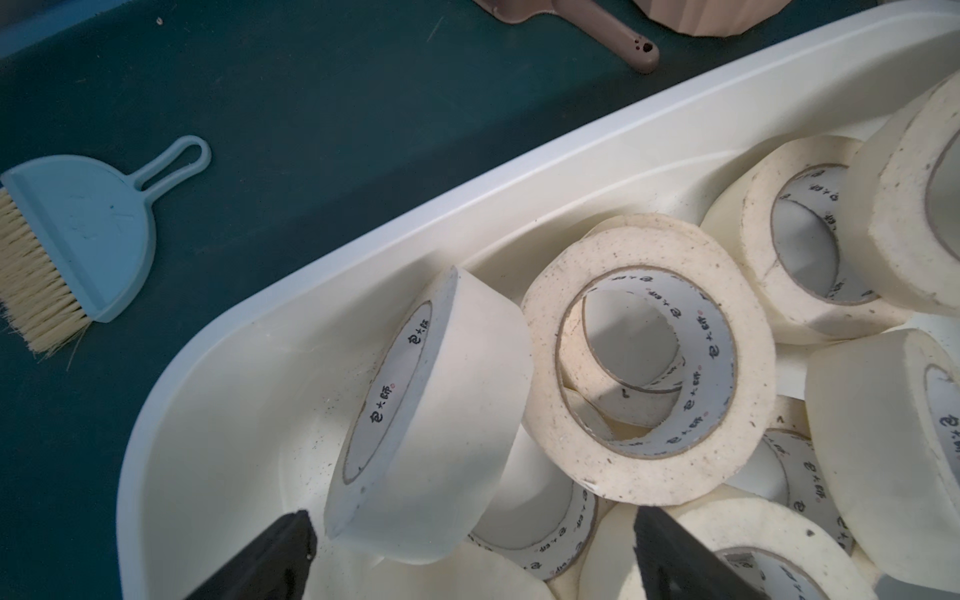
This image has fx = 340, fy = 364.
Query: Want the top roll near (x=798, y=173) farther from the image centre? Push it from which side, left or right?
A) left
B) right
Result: A)
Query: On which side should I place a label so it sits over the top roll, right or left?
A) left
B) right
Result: B)
